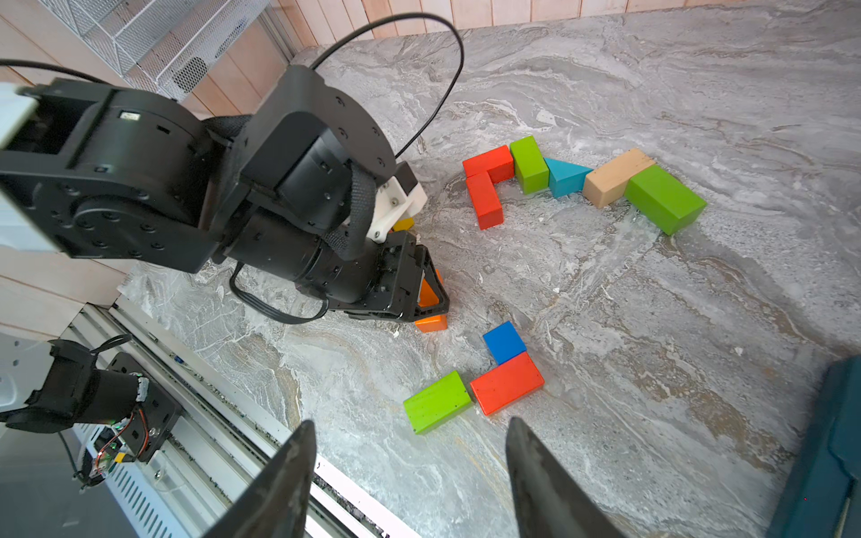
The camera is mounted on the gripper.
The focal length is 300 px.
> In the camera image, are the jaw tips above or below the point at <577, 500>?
above
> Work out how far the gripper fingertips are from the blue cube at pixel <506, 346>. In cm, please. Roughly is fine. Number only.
21
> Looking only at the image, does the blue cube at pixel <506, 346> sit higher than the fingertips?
yes
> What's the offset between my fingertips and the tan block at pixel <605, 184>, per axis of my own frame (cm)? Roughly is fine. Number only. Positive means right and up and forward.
[+20, +2, +26]
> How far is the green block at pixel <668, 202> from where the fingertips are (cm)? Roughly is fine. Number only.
33
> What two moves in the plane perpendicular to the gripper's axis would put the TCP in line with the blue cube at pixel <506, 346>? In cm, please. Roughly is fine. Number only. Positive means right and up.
[+9, -10]
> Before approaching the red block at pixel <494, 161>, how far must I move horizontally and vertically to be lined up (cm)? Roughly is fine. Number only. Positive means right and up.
[+10, +3]
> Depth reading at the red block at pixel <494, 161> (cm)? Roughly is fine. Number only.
38
